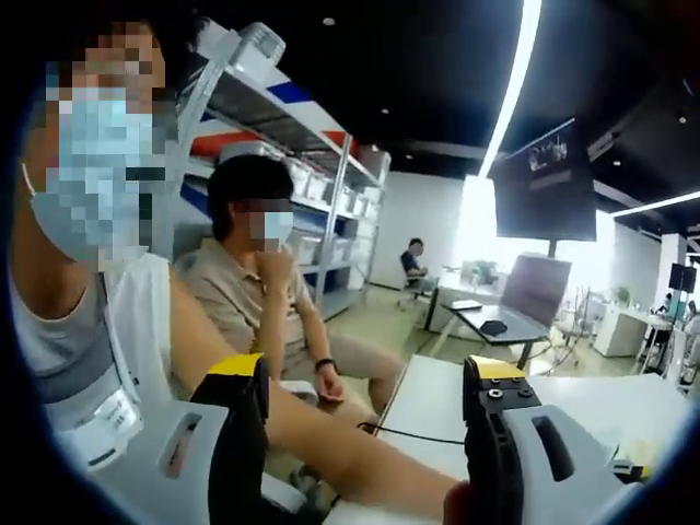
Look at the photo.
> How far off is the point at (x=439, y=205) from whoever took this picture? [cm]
I'd estimate 450.1 cm.
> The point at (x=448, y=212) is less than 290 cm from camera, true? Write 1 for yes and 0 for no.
0
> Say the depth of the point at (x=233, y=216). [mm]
It's roughly 551 mm from the lens.
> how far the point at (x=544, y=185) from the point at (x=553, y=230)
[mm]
My estimate is 156 mm.
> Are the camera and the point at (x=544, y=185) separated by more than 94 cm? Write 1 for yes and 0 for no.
0
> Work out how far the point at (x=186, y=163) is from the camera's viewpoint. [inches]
It's 27.7 in away.
